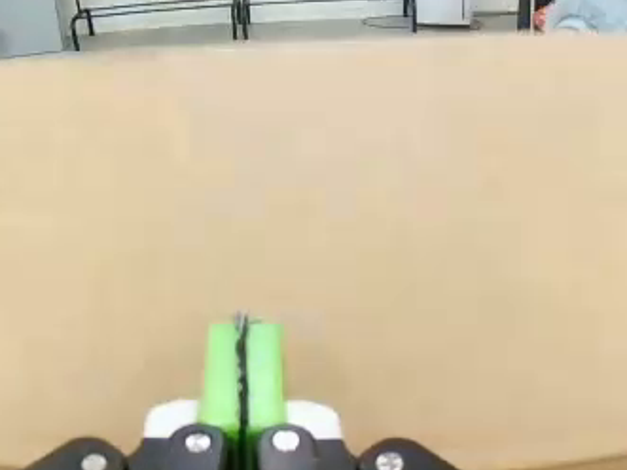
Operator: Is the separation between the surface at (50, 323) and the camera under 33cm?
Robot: yes
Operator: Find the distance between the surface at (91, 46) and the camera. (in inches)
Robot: about 151.9in
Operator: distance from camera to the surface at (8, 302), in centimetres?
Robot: about 17.4cm
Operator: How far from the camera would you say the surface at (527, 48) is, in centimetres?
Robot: about 20.0cm
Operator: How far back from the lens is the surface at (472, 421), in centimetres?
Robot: about 17.0cm
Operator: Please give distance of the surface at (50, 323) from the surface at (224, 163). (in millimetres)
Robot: about 66mm
